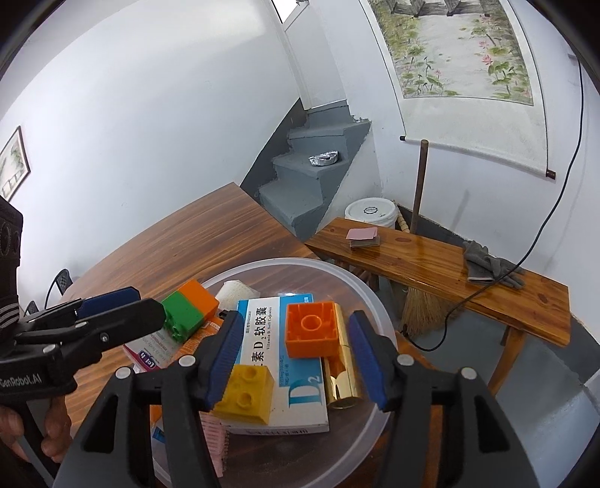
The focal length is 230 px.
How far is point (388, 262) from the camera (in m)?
0.691
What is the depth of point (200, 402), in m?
0.063
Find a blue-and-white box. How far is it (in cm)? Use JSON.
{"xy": [278, 360], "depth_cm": 14.1}
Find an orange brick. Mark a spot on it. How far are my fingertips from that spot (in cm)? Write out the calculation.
Where the fingertips would meet: at (297, 322), depth ≈ 12.9 cm
Orange brick: at (311, 330), depth ≈ 13.3 cm
Ahead = object depth - fingertip depth = 13.3 - 12.9 = 0.4 cm
Right of the fingertips ≈ 0.9 cm
Down from the fingertips ≈ 0.7 cm
Total distance = sqrt(ahead^2 + right^2 + down^2) = sqrt(0.4^2 + 0.9^2 + 0.7^2) = 1.2 cm
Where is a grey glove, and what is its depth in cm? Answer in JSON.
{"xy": [488, 263], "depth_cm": 47.0}
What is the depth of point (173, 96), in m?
1.371
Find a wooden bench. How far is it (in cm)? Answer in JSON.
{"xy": [450, 270], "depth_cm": 57.2}
